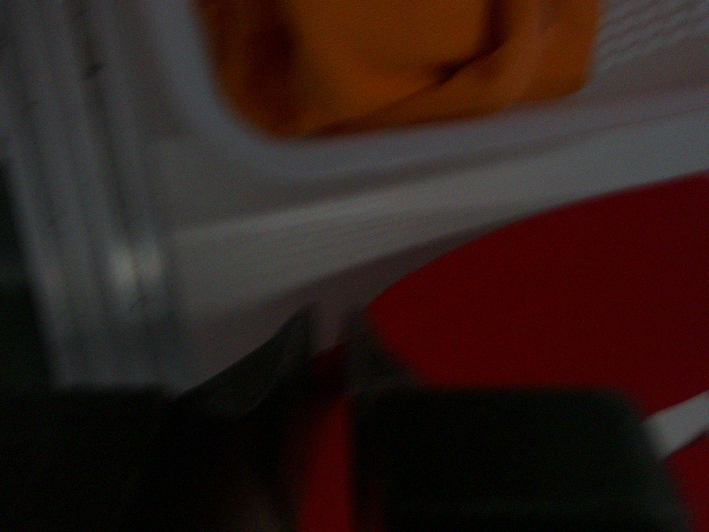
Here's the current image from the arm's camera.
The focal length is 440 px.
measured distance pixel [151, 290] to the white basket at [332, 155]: 141 millimeters
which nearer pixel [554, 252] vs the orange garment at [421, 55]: the orange garment at [421, 55]
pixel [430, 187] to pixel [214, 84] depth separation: 155 millimeters
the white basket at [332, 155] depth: 144 millimeters
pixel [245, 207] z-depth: 238 millimeters
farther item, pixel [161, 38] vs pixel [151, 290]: pixel [151, 290]
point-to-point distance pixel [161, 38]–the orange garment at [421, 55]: 85 millimeters
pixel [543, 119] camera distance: 184 millimeters
